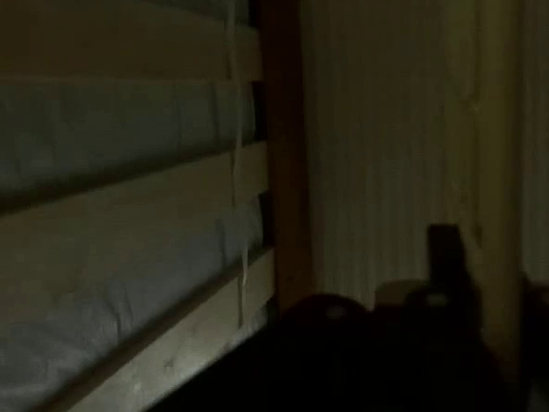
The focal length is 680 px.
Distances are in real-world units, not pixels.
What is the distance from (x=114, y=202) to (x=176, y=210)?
0.120 meters

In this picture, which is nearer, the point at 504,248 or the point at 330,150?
the point at 504,248

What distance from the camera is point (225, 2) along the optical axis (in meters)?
0.834

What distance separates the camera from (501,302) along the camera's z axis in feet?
0.381

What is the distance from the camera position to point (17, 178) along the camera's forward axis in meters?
0.472

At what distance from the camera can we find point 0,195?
45.7 cm

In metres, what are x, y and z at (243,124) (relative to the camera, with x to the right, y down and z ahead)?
(-0.039, -0.106, 0.889)

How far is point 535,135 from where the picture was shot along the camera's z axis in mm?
912

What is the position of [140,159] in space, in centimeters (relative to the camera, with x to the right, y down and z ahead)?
(-12.1, -4.3, 63.1)

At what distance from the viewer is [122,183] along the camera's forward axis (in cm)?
59.0

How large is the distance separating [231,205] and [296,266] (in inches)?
8.32

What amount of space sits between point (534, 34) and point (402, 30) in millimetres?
177

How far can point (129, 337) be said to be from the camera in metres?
0.622

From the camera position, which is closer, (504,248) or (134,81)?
(504,248)

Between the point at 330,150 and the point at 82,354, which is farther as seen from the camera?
the point at 330,150

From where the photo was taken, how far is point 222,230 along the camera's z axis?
2.712 feet

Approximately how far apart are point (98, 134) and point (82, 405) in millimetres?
211
